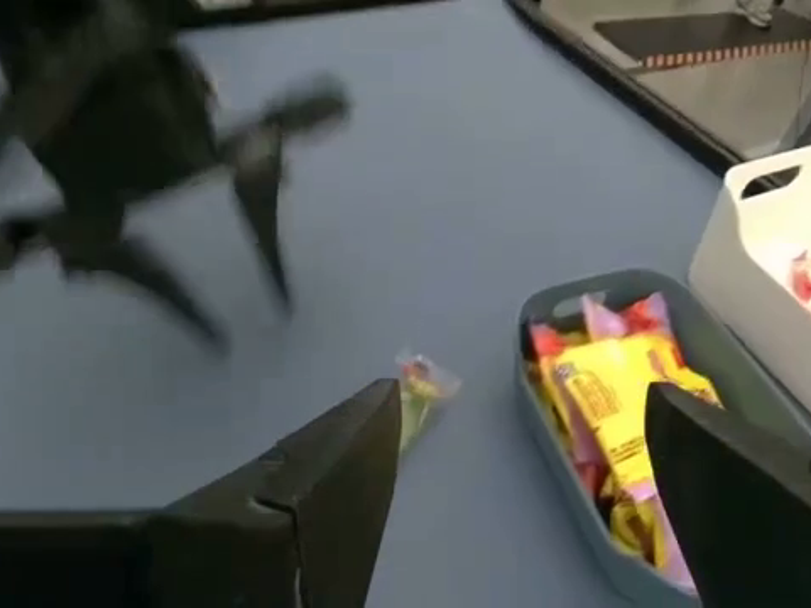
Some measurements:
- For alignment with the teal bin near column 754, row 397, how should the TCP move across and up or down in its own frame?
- Right: 12.1 cm and down: 7.7 cm.
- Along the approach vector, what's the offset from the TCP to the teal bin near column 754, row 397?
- 13.3 cm.
